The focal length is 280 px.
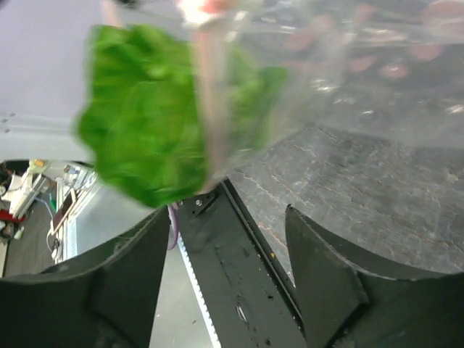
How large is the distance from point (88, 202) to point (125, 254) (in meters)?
0.834

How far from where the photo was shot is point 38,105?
39.4 cm

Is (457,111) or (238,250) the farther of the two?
(238,250)

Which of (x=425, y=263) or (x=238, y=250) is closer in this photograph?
(x=425, y=263)

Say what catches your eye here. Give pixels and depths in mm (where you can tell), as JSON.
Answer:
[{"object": "lettuce", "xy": [141, 116], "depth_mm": 149}, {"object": "pink strip", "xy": [210, 101]}]

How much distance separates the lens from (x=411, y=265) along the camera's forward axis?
278 millimetres

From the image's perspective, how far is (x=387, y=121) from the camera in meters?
0.344

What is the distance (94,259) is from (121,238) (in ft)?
0.056

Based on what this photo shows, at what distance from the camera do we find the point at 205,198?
0.498m

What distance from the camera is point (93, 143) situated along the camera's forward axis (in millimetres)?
150

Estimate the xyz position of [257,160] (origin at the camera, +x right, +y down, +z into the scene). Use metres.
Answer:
(0.043, -0.023, 0.457)

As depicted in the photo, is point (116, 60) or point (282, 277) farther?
point (282, 277)

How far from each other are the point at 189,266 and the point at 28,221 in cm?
445.0

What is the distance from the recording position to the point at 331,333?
0.082 m

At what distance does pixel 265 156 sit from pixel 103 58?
334 millimetres

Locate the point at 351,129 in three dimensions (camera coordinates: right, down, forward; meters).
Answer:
(0.159, -0.059, 0.370)

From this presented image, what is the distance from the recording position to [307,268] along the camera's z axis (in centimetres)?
10.7

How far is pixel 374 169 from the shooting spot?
1.095ft
